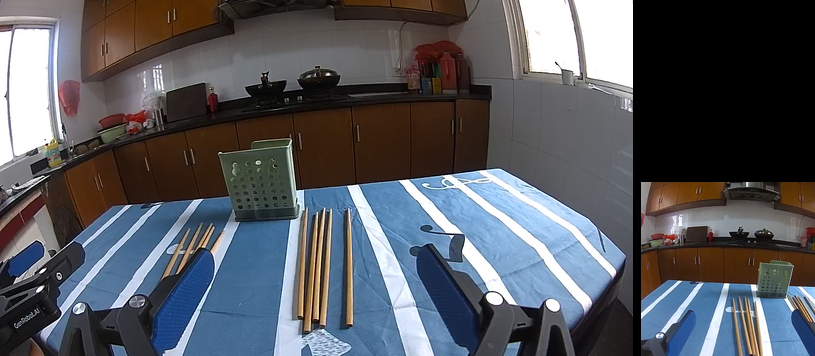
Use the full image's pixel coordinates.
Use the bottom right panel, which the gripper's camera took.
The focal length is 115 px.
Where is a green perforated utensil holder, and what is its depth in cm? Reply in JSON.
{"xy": [773, 278], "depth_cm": 43.4}
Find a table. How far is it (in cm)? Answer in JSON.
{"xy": [688, 306], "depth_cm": 36.0}
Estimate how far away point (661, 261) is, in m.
1.496
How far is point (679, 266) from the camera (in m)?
1.542
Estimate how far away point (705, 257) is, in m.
1.516
